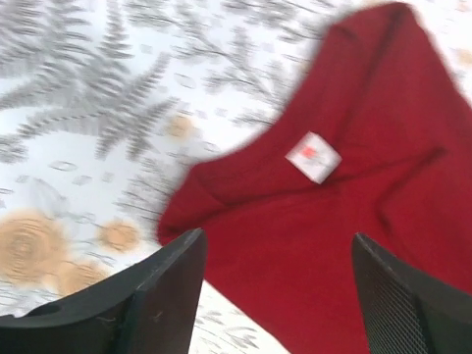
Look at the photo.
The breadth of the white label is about 3.1 centimetres.
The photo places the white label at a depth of 27.7 centimetres.
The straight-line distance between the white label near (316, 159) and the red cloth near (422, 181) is 8.7 centimetres.
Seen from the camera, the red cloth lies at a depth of 29.6 centimetres.
